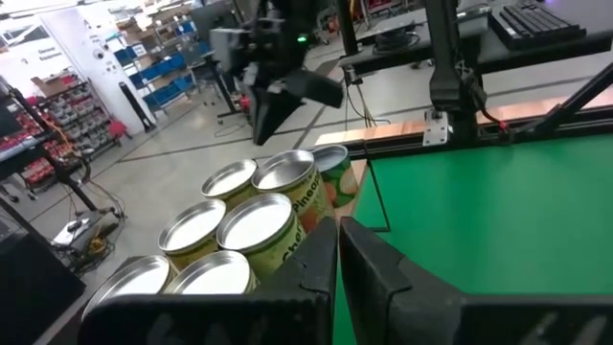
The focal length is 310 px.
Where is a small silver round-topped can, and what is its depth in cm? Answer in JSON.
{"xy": [186, 242], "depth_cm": 27.0}
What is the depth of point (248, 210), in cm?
27.8
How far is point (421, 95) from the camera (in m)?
3.059
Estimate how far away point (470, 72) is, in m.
0.583
